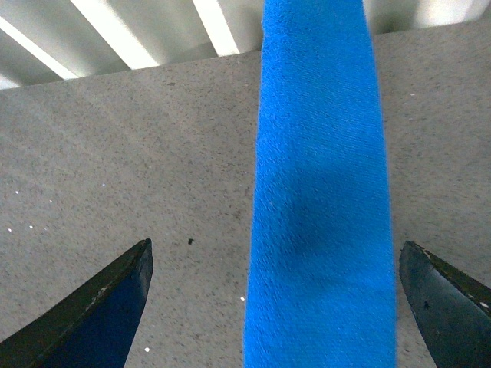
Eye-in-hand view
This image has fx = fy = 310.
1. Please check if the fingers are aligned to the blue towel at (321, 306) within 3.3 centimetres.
Nope.
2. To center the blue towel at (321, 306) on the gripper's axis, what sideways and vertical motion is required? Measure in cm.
right by 3.3, then down by 7.1
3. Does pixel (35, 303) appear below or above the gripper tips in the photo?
Below.
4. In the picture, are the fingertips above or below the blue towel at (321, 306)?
Above.
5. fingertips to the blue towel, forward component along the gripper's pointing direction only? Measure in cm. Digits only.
3.6
